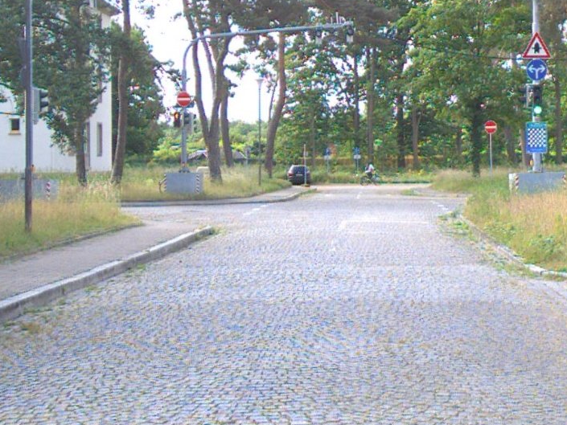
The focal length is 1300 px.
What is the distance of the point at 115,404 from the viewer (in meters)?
8.40

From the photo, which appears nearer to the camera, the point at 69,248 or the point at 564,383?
the point at 564,383

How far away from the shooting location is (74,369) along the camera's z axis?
10102 millimetres

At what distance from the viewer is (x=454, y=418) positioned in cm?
771

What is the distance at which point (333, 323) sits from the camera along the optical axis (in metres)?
12.2

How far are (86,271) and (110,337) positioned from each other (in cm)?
656

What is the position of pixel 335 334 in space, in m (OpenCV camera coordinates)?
(0.46, 1.01, 11.29)

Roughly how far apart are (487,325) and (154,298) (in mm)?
4557

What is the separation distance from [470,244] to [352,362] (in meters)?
16.1

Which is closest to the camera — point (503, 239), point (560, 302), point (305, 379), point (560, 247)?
point (305, 379)

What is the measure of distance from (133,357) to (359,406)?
9.45 feet

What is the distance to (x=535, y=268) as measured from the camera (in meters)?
18.8

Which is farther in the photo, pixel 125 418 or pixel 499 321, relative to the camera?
pixel 499 321

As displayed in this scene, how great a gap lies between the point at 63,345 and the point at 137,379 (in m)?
2.15

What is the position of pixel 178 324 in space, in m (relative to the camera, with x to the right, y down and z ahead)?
(-0.98, 1.02, 12.52)

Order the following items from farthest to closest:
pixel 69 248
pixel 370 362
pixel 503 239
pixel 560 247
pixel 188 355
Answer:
pixel 503 239 > pixel 69 248 > pixel 560 247 > pixel 188 355 > pixel 370 362

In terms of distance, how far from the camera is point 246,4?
5789 cm

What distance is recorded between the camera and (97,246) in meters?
23.3

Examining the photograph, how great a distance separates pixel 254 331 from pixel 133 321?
5.80ft

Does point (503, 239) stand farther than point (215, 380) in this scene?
Yes

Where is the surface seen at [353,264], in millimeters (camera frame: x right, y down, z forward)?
(1036, 731, 19211)

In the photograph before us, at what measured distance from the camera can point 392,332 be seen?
11.5 m

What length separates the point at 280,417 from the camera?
7.77 m
